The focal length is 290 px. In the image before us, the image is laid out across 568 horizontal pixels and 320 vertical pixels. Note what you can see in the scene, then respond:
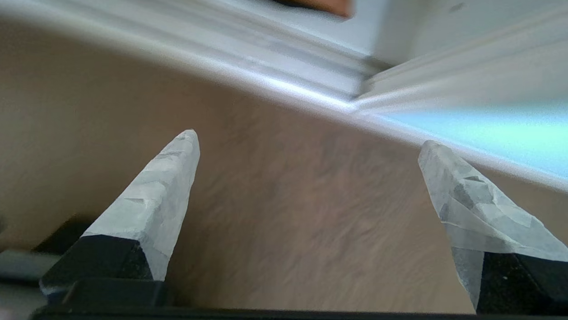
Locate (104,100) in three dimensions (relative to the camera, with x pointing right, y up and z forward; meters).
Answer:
(-0.289, 0.096, 0.467)

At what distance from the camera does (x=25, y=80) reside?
0.44 m

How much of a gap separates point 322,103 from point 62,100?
16.42 inches

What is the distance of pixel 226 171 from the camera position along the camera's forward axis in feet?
1.69

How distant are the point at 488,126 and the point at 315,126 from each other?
28.3cm

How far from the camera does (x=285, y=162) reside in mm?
534

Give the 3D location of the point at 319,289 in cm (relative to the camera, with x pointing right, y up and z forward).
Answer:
(7.0, -25.5, 57.1)

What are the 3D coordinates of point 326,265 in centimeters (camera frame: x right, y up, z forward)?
(8.3, -20.6, 57.0)

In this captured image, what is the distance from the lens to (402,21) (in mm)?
468

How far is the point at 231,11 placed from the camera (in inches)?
16.84

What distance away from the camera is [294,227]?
549mm

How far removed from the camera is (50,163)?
462 millimetres

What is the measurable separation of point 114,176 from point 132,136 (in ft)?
0.24

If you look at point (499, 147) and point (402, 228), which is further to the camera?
point (402, 228)

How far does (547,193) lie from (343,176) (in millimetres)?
538

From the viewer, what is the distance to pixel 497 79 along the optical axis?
0.22 m

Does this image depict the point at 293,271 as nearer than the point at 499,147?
No

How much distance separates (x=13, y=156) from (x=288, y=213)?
0.45 m

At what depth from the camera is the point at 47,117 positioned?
1.492 feet

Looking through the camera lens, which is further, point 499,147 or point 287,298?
point 287,298

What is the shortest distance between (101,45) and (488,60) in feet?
1.69
